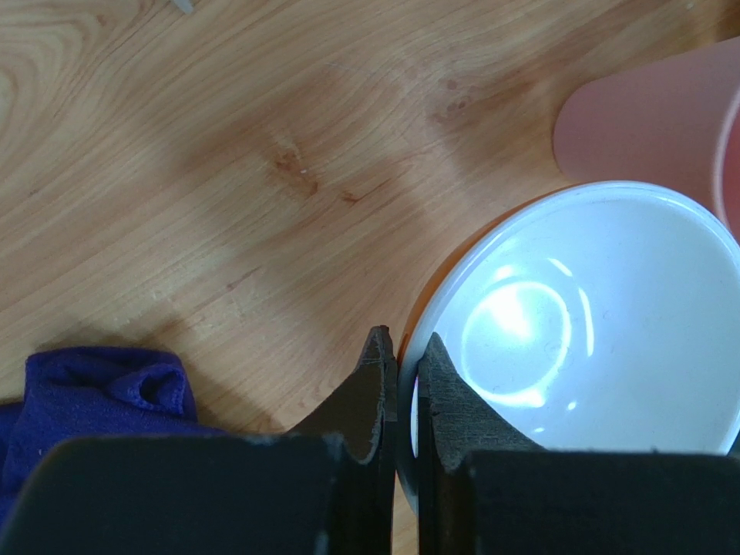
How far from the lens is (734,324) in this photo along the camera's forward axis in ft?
0.467

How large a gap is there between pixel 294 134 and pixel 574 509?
24.1cm

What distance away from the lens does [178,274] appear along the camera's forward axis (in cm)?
26.0

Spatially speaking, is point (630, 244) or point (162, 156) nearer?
point (630, 244)

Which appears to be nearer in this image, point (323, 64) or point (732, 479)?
point (732, 479)

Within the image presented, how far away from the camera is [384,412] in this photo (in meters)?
0.088

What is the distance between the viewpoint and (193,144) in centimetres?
24.3

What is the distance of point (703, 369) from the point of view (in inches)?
5.95

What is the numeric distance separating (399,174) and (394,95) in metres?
0.040

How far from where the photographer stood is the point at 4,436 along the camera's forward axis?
0.255 m

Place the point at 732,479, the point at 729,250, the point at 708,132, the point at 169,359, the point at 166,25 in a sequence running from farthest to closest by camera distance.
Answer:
the point at 169,359
the point at 166,25
the point at 708,132
the point at 729,250
the point at 732,479

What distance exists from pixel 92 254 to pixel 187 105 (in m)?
0.085

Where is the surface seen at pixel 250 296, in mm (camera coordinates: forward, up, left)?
(270, -10, 62)

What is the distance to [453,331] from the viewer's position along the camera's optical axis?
0.540ft

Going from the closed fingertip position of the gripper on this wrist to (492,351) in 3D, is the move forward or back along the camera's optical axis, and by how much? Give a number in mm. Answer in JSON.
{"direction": "forward", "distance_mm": 23}

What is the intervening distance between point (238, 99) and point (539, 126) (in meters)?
0.158

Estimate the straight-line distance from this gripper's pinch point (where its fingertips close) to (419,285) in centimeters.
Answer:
13.9

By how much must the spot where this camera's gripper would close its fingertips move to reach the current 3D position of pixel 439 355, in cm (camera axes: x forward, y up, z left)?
(-3.1, 0.2, -0.4)

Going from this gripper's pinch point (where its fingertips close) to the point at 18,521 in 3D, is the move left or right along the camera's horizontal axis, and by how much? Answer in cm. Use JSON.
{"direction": "left", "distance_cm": 3.4}

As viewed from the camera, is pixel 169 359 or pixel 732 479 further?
pixel 169 359

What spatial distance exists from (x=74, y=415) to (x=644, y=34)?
0.345 m

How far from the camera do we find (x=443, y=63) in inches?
9.91

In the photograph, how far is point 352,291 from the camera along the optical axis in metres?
0.280

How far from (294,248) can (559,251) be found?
0.148 m

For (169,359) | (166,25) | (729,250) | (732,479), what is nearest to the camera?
(732,479)

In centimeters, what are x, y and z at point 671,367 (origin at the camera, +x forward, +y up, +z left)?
(15.8, -3.0, -10.0)

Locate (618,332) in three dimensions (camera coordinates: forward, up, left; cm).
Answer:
(16.6, -1.9, -8.6)
